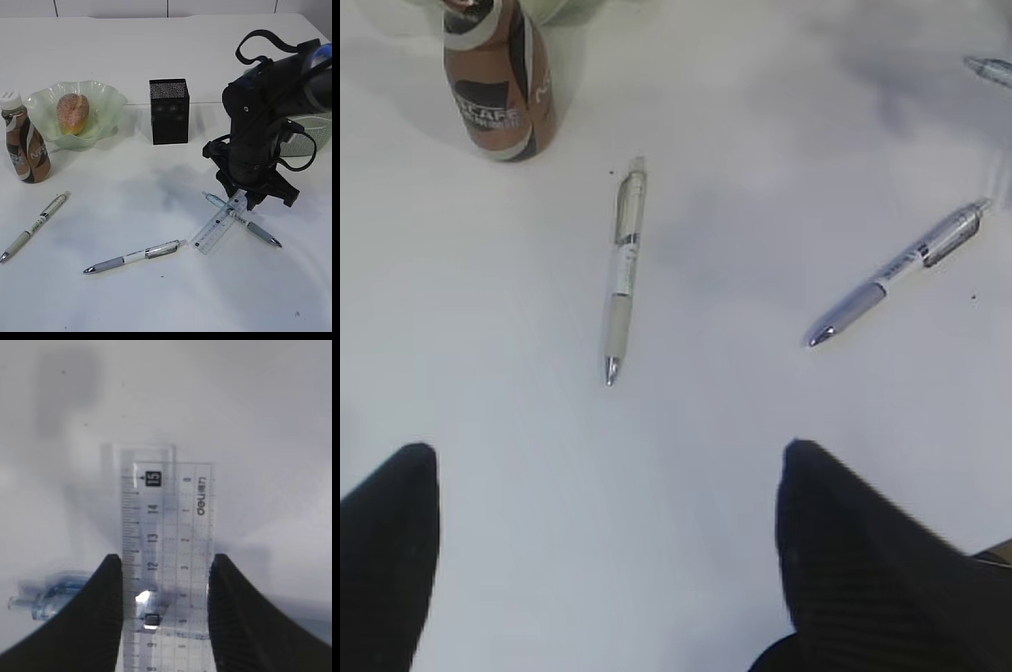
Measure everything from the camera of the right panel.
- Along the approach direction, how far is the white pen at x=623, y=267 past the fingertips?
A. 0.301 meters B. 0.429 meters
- A.
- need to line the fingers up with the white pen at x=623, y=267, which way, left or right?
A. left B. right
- B.
